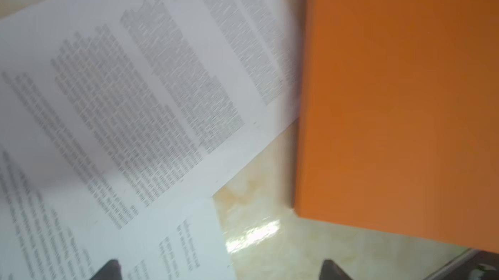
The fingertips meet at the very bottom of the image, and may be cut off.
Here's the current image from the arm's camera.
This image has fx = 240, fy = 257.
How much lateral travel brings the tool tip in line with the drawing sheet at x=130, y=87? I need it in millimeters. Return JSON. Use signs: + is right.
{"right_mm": -74}

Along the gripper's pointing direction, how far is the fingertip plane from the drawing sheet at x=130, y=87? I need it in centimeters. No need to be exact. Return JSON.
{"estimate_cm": 15}

